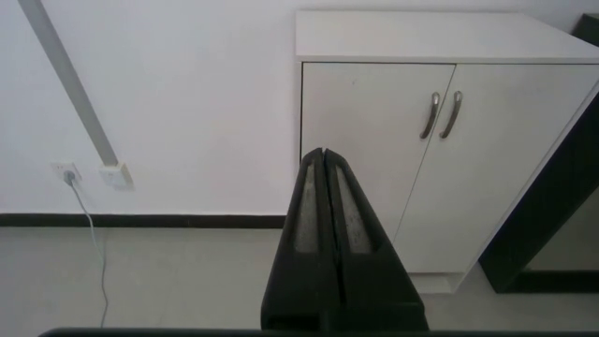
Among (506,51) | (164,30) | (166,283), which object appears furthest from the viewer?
(166,283)

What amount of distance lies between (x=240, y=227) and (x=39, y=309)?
2.116 ft

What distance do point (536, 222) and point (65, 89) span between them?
1.241 meters

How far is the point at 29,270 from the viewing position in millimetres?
1013

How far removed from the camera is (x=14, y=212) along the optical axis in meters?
1.094

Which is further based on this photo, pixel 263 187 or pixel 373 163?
pixel 263 187

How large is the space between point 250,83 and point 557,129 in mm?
646

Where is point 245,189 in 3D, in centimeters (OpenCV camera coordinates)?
(-17.9, 6.1, 102.0)

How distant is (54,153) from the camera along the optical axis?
2.992 feet

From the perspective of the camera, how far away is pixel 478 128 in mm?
547

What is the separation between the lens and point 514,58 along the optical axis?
46.3cm

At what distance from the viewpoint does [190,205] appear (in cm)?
106.7

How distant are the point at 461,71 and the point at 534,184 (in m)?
0.526

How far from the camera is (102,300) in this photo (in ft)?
3.095

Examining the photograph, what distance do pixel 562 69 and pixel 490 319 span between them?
78.0 centimetres

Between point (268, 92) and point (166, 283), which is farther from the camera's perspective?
point (166, 283)

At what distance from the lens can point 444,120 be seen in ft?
1.743

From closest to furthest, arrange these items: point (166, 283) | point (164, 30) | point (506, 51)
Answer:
1. point (506, 51)
2. point (164, 30)
3. point (166, 283)

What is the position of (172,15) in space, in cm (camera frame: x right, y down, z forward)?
(-27.5, -33.8, 66.1)

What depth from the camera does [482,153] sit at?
586 mm

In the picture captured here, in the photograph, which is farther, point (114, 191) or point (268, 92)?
point (114, 191)

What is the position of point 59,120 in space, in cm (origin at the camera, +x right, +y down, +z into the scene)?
(-66.0, -14.0, 83.4)

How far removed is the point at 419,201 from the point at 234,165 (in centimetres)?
54.8
